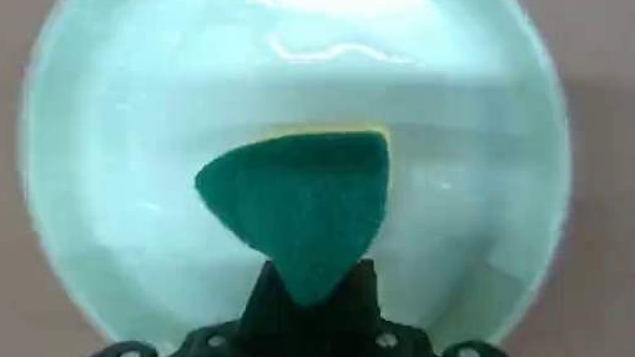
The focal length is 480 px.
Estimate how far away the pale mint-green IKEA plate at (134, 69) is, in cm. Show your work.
Actual size ≈ 18.0 cm
Edge pixels: (19, 122), (566, 112)
Size in the image = sqrt((566 - 19)^2 + (122 - 112)^2) = 547 px
Depth = focal length * actual size / size in the image = 480 * 18.0 / 547 = 15.8 cm
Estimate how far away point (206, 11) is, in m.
0.165
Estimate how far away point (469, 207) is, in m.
0.168
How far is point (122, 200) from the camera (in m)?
0.179
